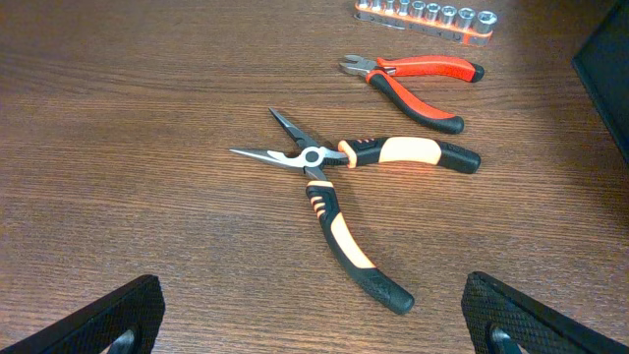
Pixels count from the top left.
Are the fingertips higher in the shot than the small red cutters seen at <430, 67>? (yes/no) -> no
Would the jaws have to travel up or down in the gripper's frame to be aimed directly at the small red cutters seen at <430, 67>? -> up
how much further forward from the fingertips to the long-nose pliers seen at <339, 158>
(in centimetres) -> approx. 12.5 centimetres
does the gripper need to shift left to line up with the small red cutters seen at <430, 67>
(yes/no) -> no
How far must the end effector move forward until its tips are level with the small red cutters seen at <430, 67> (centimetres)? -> approx. 19.4 centimetres
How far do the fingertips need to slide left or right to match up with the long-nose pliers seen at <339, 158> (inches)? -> 0.7 inches to the right
